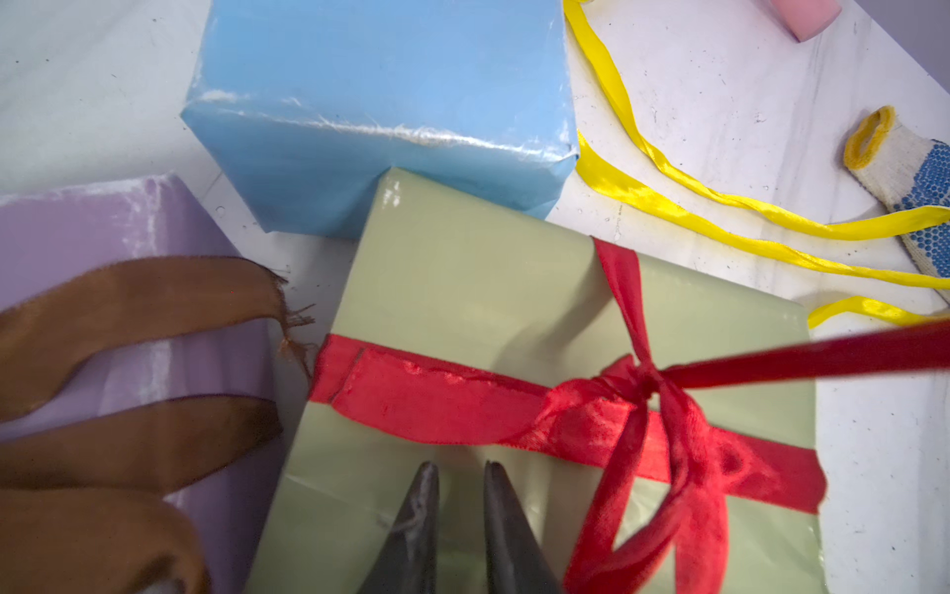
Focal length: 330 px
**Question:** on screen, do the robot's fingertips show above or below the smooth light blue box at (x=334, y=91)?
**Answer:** below

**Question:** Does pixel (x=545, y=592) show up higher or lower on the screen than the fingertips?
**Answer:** lower

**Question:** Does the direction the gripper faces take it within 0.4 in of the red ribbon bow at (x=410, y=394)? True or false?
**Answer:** false

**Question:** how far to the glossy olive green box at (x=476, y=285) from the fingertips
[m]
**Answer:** 0.056 m

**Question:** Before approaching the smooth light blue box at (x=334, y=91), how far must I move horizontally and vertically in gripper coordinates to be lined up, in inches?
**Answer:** left by 1.7 in, up by 3.7 in

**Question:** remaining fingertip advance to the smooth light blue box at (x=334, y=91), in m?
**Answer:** 0.061 m

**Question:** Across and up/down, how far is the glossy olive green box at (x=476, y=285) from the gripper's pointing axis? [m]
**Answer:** right by 0.003 m, up by 0.039 m

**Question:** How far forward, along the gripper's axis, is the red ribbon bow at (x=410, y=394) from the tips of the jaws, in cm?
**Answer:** 1.4 cm

